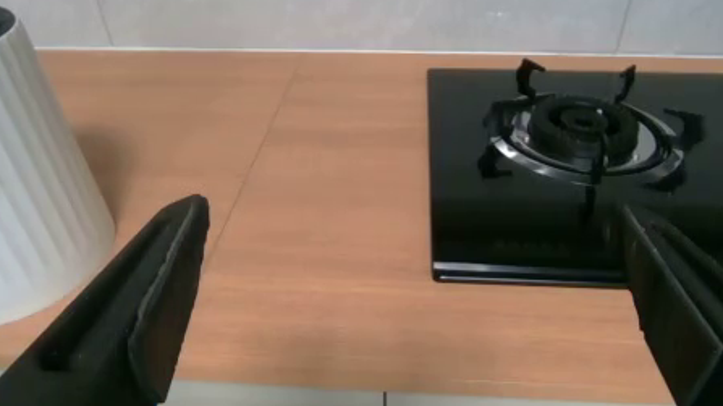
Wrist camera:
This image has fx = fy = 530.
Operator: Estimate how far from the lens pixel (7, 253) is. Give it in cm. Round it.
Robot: 39 centimetres, roughly.
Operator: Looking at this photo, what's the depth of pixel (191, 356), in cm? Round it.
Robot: Roughly 36 centimetres from the viewpoint.
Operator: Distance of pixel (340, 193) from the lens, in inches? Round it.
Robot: Around 20 inches.
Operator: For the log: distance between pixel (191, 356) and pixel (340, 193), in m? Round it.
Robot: 0.20 metres
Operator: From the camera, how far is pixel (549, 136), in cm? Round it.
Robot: 54 centimetres.
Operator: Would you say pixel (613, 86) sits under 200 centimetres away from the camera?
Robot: yes
